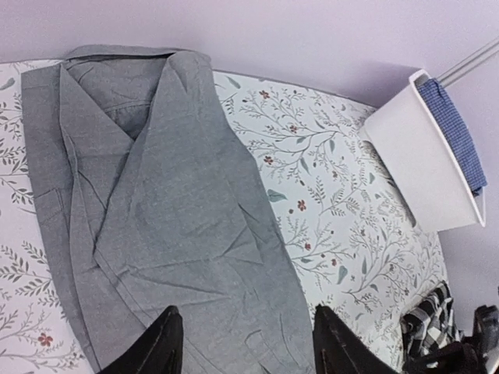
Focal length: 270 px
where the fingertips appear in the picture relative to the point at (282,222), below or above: below
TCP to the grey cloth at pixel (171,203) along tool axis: 17 centimeters
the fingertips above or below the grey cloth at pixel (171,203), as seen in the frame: below
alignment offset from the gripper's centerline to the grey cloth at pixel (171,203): 8 centimeters to the left, 5 centimeters down
